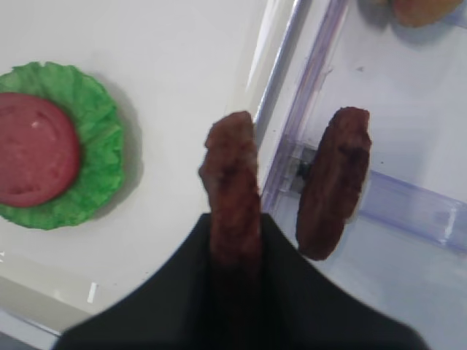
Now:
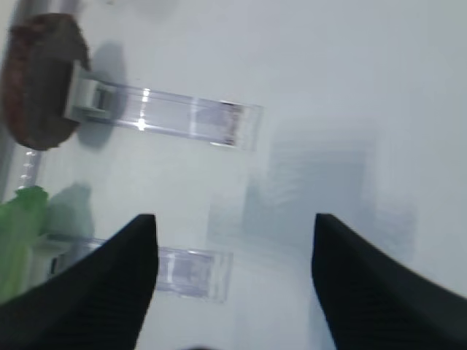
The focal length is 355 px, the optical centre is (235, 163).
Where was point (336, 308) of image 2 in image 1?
on the gripper
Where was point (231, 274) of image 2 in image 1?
out of view
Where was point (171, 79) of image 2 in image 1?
[427, 170]
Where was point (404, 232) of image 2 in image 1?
out of view
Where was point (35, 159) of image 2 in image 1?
hidden
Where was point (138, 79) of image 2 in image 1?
[387, 164]
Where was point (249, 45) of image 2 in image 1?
out of view
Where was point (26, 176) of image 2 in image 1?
hidden
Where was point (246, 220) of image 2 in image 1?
out of view
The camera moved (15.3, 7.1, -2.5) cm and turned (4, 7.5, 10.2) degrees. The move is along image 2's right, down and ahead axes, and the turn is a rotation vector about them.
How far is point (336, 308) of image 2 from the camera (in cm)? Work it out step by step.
Same point in image 1: it moves with the camera, so can't triangulate
Estimated depth ≈ 10.0 cm
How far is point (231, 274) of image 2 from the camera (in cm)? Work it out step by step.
Same point in image 1: out of view, so can't triangulate
Estimated depth ≈ 29.2 cm
